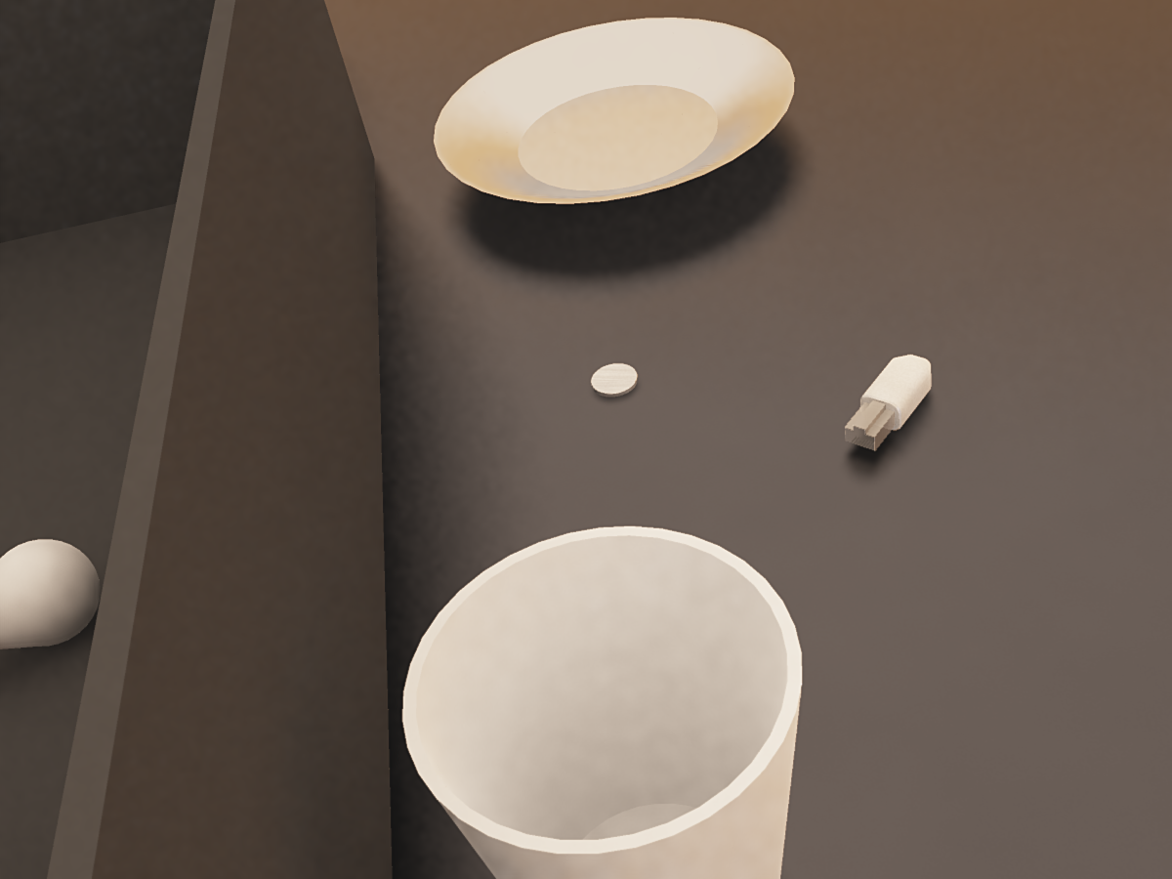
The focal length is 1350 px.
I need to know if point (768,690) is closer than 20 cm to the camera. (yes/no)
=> no
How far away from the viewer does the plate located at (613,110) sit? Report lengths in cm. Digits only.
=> 67.8
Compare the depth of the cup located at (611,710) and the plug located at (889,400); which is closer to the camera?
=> cup
